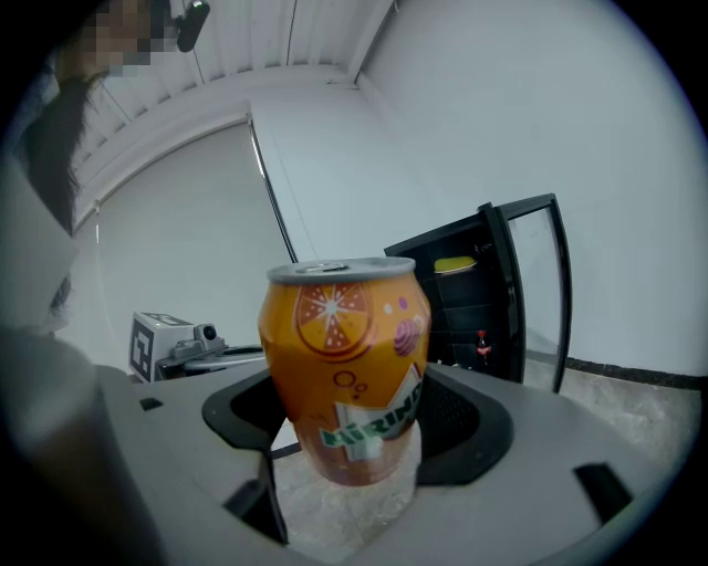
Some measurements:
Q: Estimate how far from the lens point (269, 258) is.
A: 101.7 centimeters
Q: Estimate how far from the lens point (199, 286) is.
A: 85.4 centimeters
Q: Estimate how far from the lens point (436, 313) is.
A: 78.0 centimeters
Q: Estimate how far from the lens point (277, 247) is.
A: 103.6 centimeters
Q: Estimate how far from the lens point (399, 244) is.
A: 57.9 centimeters
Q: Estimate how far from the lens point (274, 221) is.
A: 103.0 centimeters
